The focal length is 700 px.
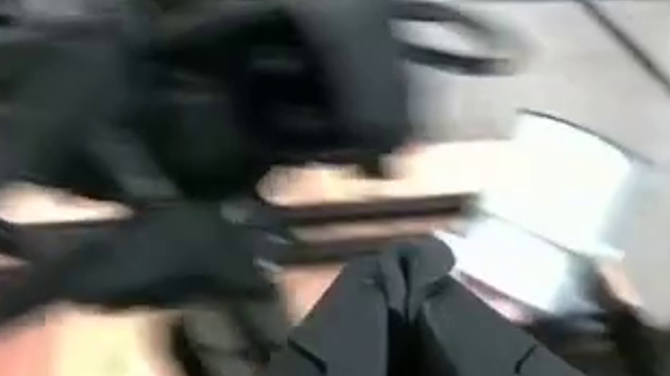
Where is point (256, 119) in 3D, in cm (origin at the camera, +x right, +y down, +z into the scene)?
(-2.4, -2.1, 21.2)

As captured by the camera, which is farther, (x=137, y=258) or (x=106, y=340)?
(x=106, y=340)

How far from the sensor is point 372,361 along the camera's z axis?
0.072m

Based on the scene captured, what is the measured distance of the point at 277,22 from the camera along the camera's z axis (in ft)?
0.644

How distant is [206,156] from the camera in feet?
0.682

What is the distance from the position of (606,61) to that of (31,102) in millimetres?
2885

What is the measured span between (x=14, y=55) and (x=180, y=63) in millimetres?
45

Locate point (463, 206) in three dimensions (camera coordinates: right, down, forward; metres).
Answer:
(0.139, 0.019, 0.768)

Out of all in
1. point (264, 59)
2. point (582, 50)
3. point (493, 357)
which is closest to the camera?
point (493, 357)

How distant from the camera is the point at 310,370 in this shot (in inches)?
2.73

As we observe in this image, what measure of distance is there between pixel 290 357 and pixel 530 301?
55.4cm

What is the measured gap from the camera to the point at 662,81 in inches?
106.21

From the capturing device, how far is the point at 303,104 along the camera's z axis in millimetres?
208

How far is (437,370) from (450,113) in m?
2.382

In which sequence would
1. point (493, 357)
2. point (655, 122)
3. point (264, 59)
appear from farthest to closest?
point (655, 122)
point (264, 59)
point (493, 357)

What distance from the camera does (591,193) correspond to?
0.575 metres

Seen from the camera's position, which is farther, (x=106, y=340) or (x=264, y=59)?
(x=106, y=340)

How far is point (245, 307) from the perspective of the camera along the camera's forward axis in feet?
0.732

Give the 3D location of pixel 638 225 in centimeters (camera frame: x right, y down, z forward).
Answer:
(88.1, 10.8, 205.6)

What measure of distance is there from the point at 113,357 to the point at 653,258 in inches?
67.87

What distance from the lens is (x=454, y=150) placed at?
851 millimetres

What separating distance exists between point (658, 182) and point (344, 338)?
236.7 centimetres

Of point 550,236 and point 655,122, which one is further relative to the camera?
point 655,122
